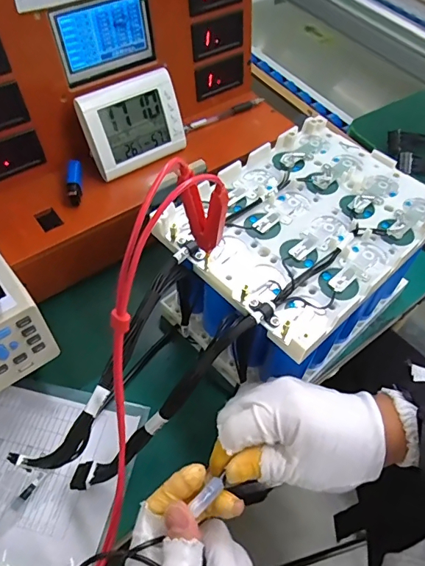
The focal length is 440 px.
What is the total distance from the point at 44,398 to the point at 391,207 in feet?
1.273

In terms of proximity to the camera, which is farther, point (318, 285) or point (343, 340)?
point (343, 340)

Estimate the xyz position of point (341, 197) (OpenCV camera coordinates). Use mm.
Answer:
(123, -82, 416)

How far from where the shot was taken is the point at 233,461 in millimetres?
293

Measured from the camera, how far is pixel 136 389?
0.455 meters

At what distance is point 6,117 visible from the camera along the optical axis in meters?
0.445

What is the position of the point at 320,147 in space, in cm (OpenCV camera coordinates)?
(11.4, -14.4, 46.3)

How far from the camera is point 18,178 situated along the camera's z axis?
0.483 meters

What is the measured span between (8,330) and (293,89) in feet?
2.101

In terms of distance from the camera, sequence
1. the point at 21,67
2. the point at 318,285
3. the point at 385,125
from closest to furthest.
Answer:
the point at 318,285
the point at 21,67
the point at 385,125

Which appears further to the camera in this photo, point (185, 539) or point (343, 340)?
point (343, 340)

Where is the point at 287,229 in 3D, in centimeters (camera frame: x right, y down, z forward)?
(6.7, -4.7, 38.8)

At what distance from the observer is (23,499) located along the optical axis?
38.5 cm

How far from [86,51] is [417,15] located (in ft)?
2.845

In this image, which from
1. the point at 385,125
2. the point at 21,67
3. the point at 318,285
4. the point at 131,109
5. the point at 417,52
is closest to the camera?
the point at 318,285

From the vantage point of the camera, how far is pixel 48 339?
1.289 feet

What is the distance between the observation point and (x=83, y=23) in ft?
1.442

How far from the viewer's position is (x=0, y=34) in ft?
1.311

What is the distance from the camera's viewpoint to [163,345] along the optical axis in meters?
0.485

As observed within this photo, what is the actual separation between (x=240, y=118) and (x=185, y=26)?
132mm

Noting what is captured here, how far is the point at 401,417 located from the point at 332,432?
5.7 cm

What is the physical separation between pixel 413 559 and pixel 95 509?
27.0 cm

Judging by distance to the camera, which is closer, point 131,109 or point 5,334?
point 5,334
